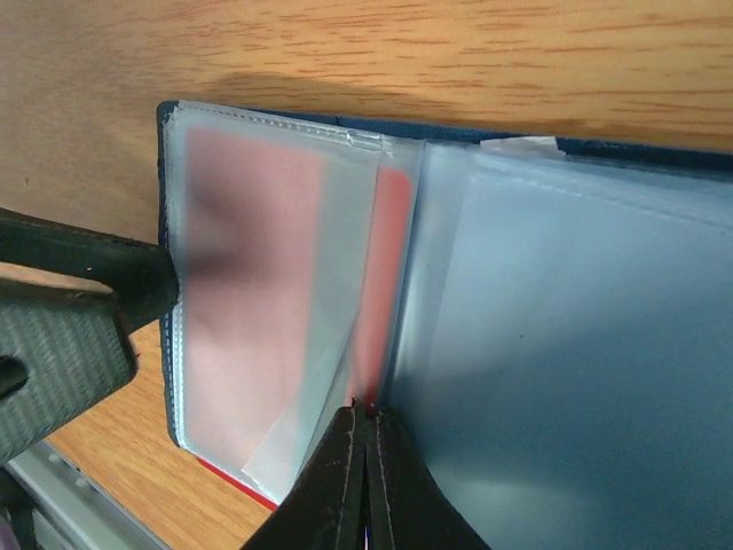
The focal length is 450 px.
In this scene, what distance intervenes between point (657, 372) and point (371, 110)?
0.066m

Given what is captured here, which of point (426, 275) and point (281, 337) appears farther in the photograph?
point (281, 337)

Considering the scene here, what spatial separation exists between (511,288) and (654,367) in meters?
0.024

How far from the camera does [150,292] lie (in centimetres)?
11.3

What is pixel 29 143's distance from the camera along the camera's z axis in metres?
0.168

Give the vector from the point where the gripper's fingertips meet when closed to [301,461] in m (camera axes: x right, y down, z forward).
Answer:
(-0.016, 0.014, 0.019)

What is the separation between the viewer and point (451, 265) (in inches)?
3.21

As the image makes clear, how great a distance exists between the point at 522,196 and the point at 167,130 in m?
0.090

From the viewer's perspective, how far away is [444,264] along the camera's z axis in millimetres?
82

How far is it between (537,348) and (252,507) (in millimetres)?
102

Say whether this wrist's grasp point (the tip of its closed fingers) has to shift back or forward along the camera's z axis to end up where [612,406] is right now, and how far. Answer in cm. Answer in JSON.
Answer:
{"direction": "back", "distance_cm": 2.4}

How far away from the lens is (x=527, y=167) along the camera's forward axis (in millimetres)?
70

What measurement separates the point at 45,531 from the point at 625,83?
31.8 cm

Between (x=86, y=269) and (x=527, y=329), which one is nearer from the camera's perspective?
(x=527, y=329)

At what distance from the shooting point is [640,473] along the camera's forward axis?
7.2 centimetres

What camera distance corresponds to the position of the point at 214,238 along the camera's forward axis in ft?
0.367

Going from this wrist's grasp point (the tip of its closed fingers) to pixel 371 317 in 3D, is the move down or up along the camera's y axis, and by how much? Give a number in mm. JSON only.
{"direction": "up", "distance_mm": 24}

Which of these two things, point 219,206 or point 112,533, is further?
point 112,533

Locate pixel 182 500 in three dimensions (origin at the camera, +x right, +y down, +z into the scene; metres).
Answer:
(-0.063, 0.079, 0.155)

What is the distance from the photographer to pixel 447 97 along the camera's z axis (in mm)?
78

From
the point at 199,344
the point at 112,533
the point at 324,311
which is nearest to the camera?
the point at 324,311

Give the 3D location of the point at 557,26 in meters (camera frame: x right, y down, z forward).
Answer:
(0.029, -0.037, 0.067)

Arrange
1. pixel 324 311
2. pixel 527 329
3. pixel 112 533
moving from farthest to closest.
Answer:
1. pixel 112 533
2. pixel 324 311
3. pixel 527 329

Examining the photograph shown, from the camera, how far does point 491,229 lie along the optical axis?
0.249 feet

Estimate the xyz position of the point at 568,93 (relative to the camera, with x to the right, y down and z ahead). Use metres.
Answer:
(0.031, -0.027, 0.068)

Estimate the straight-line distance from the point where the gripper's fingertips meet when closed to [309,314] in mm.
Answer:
28

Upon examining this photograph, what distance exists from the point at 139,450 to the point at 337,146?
0.471ft
